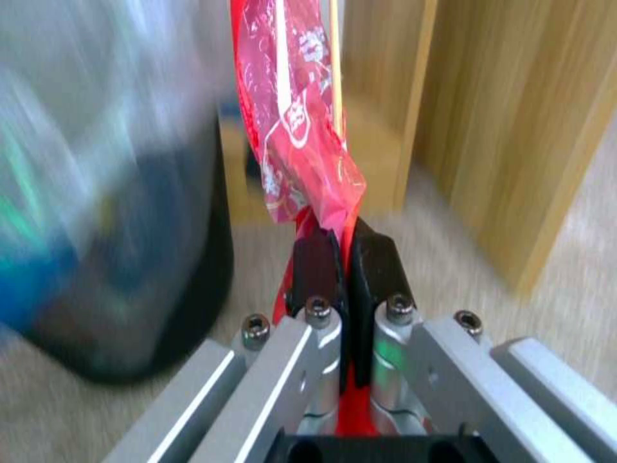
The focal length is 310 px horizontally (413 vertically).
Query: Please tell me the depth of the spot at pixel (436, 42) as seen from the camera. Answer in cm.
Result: Around 50.3 cm.
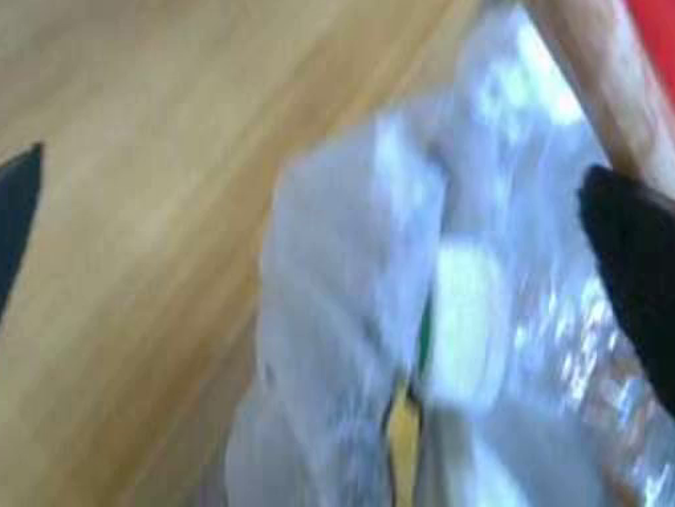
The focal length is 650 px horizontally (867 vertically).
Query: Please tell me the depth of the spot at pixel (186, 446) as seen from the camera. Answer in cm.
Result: Around 29.9 cm.
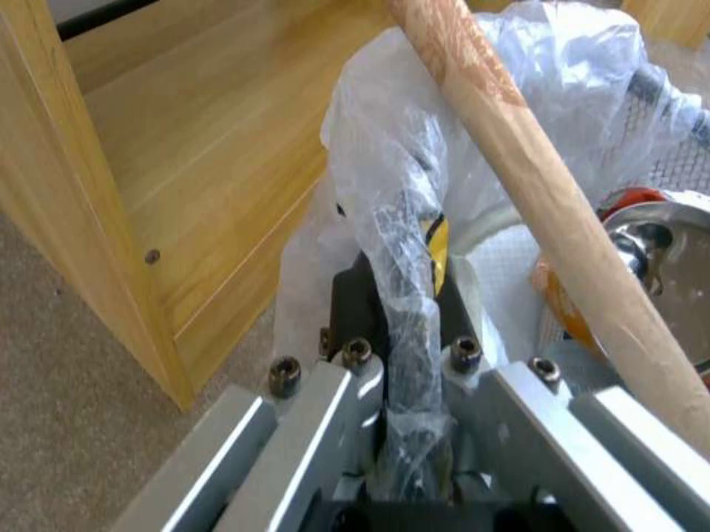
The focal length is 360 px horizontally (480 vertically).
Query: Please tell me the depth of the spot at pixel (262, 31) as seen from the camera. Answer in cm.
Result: Around 57.2 cm.
